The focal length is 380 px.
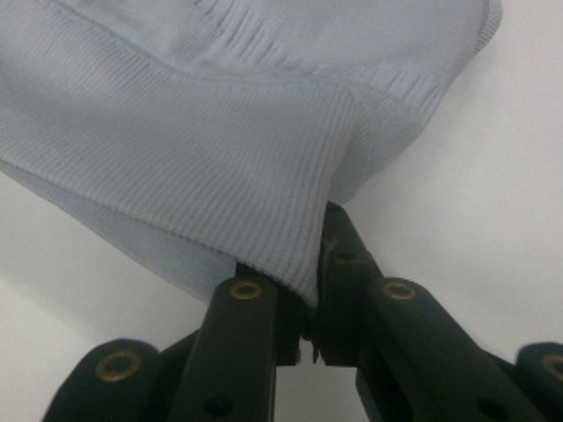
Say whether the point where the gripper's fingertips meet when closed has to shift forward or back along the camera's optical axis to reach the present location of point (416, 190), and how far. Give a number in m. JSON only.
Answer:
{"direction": "forward", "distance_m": 0.035}

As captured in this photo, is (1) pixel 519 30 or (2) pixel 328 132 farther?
(1) pixel 519 30

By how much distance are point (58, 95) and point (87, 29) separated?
0.128ft

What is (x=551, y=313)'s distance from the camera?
0.138 meters

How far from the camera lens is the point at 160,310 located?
11.9cm

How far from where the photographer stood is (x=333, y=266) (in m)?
0.077

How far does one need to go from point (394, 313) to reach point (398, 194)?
0.290 feet

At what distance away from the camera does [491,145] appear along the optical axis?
0.158 m

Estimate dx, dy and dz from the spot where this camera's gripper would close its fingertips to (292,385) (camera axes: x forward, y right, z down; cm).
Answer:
(0.9, 0.1, 4.9)

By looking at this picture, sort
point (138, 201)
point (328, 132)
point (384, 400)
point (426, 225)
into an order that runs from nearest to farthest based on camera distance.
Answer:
point (384, 400)
point (138, 201)
point (328, 132)
point (426, 225)

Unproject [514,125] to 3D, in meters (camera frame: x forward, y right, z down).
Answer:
(0.162, 0.096, -0.035)

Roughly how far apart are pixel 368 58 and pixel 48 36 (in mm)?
125

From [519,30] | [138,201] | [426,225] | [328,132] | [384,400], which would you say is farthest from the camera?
[519,30]

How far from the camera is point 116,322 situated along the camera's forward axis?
123 mm

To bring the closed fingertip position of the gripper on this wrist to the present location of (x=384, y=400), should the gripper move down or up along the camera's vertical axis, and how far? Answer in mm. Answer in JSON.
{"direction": "down", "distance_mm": 25}

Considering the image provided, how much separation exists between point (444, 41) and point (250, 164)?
106mm

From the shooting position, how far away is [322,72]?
148 millimetres

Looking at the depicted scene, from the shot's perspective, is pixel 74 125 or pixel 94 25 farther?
pixel 94 25

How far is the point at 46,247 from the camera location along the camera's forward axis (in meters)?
0.128

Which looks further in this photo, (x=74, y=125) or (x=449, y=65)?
(x=449, y=65)

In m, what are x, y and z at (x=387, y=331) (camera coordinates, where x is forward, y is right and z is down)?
(0.062, 0.017, 0.019)

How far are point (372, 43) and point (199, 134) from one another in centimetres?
8.3

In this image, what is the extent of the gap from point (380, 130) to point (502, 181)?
58 mm

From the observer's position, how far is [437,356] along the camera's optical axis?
0.055 meters

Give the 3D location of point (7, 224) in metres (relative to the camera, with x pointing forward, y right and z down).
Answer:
(0.129, -0.096, 0.005)

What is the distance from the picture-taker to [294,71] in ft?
0.494

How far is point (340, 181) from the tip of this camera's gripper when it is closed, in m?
0.027
